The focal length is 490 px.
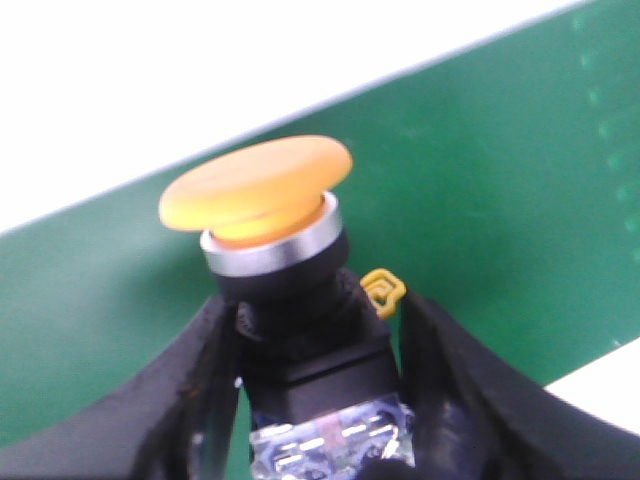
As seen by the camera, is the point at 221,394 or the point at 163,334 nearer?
the point at 221,394

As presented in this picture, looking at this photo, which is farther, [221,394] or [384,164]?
[384,164]

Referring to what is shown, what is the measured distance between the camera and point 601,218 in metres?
0.19

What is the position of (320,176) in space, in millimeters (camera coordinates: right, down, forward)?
(0, -8, 98)

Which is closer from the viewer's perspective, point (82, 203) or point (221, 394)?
point (221, 394)

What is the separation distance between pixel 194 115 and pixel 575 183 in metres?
0.15

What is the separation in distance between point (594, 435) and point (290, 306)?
0.06 m

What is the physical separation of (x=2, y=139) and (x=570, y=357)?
0.24m

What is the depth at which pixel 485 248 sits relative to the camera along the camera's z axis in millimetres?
186

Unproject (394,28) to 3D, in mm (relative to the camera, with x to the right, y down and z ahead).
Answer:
(26, -67, 174)

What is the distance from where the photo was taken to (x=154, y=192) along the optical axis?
0.17 metres

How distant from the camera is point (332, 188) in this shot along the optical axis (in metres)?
0.17

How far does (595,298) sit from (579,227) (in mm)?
31

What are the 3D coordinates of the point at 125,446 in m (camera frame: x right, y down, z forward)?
(-0.024, 0.028, 0.061)

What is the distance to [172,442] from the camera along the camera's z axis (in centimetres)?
6.8

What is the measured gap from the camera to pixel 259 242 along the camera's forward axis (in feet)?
0.32

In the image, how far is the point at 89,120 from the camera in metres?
0.19

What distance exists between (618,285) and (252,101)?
16.1cm

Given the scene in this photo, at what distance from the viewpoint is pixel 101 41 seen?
0.601ft

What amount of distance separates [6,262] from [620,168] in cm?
22.8

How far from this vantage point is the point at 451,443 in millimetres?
85
